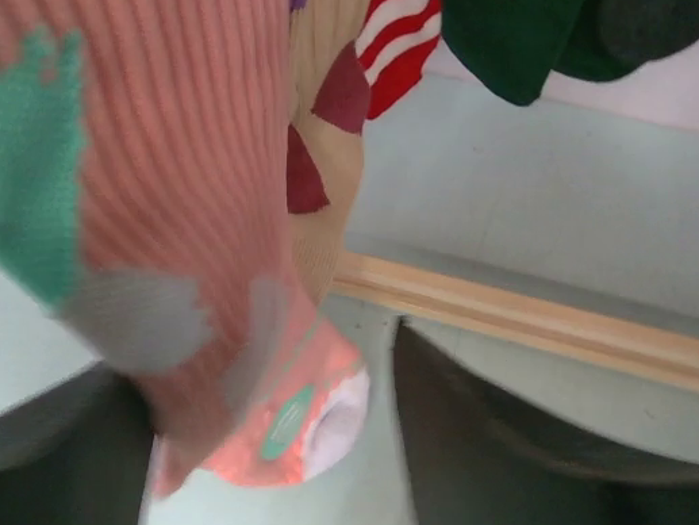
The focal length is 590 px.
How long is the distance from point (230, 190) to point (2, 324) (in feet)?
1.24

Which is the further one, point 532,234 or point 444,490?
point 532,234

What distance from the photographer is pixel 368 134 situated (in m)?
0.49

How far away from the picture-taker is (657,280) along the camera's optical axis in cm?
42.6

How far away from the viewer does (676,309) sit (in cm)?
41.5

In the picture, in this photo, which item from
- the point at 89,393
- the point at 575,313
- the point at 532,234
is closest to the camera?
the point at 89,393

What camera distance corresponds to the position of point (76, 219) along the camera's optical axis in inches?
3.02

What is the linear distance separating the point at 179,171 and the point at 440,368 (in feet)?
0.20

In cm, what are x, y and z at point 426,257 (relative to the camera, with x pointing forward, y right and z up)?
(43.1, 5.4, 0.3)

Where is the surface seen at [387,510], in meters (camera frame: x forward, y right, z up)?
(0.342, 0.021, -0.145)

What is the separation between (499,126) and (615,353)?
0.679 ft

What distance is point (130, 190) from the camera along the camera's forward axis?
0.269 ft

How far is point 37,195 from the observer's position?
0.07 m

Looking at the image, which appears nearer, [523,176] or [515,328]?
[515,328]

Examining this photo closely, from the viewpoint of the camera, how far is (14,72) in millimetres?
62

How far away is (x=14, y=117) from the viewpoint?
0.209 feet

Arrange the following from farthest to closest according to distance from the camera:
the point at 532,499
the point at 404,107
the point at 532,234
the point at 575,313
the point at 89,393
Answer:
the point at 404,107 > the point at 532,234 > the point at 575,313 > the point at 89,393 > the point at 532,499

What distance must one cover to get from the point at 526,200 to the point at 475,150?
5.9cm

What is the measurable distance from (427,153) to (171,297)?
40.3cm

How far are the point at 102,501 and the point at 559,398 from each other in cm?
34.0

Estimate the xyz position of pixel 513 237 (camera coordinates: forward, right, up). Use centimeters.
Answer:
(44.1, 11.7, 1.8)

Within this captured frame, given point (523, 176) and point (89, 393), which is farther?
point (523, 176)

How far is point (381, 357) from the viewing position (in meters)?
0.39
